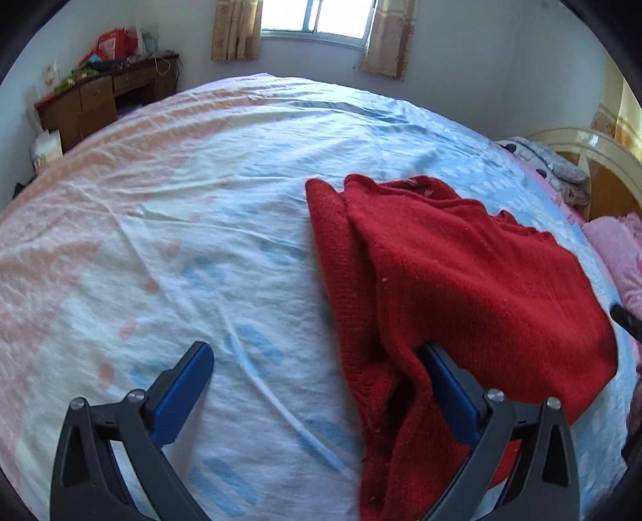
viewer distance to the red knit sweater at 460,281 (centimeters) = 10.5
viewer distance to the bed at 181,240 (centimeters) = 14.7
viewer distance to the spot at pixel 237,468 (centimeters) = 7.4
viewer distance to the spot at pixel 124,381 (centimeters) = 8.4
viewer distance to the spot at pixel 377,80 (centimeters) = 138.4
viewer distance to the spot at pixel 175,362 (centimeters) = 9.8
